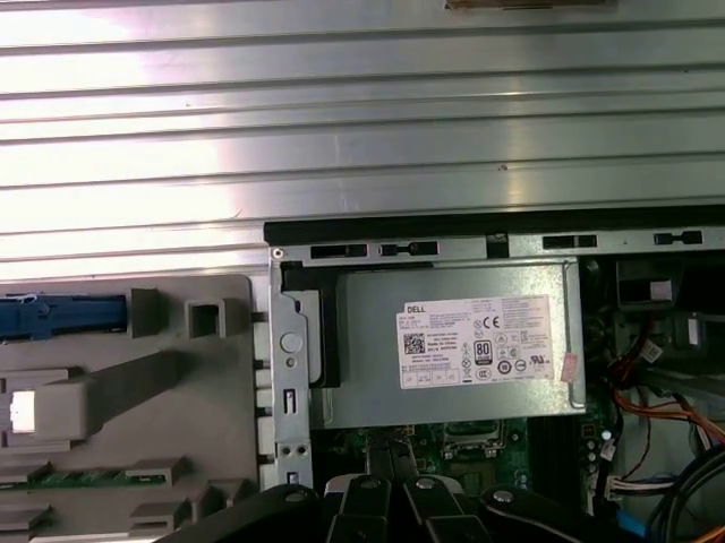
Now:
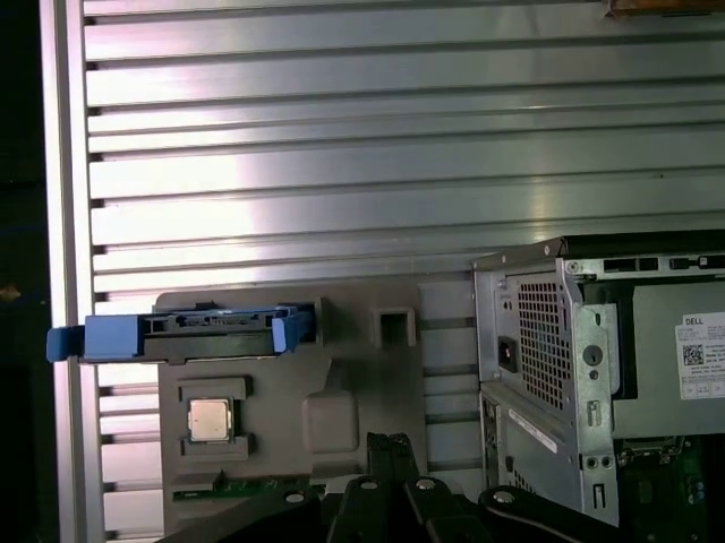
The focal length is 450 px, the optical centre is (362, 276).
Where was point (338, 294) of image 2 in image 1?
[168, 286]
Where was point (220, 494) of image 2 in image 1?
[36, 486]
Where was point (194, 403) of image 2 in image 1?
[16, 394]
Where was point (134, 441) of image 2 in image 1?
out of view
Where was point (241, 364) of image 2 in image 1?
[71, 355]
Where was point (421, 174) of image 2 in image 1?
[256, 166]
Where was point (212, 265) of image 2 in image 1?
[46, 257]
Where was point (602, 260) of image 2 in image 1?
[309, 247]
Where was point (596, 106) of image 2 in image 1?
[435, 98]
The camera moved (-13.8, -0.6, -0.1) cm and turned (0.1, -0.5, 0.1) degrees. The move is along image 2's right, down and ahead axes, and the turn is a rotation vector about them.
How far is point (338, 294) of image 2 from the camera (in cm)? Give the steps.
In image 1: (168, 286)
Lens distortion: small
Corrected for the turn = (168, 286) rotated by (-0.1, 0.5, -0.1) degrees = (173, 287)
Shift in x = 173 - 338 = -165 px
Pixels from centre = 173 - 362 = -189 px
Depth = (focal length × move right - pixels from centre × move ahead) / shift = (450 × (-13.8) - (-189) × (-0.1)) / (-165) = (-6210 - 18.9) / (-165) = -6228.9 / (-165) = 37.8 cm
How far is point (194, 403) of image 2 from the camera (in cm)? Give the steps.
In image 1: (16, 394)
Lens distortion: small
Corrected for the turn = (16, 394) rotated by (-0.1, 0.5, -0.1) degrees = (22, 395)
Shift in x = 22 - 194 = -172 px
Pixels from centre = 22 - 362 = -340 px
Depth = (focal length × move right - pixels from centre × move ahead) / shift = (450 × (-13.8) - (-340) × (-0.1)) / (-172) = (-6210 - 34) / (-172) = -6244 / (-172) = 36.3 cm
